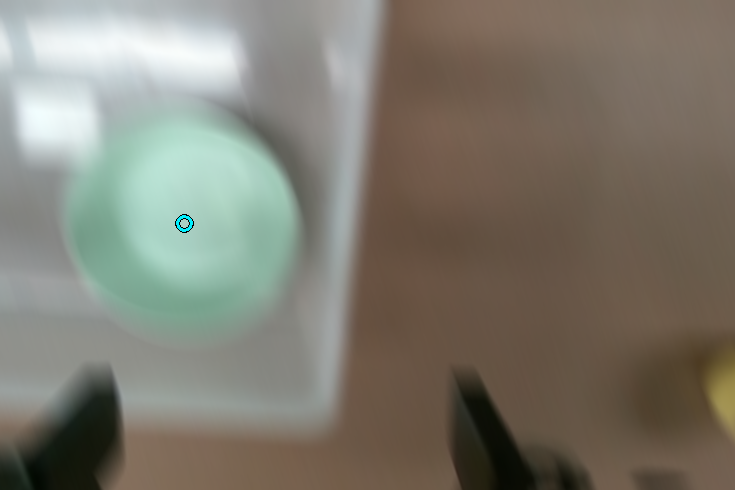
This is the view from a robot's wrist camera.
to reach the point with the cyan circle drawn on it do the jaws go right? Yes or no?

No.

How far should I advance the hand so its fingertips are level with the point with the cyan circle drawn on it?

180 mm.

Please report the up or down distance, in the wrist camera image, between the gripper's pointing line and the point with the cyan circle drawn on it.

Up 33 mm.

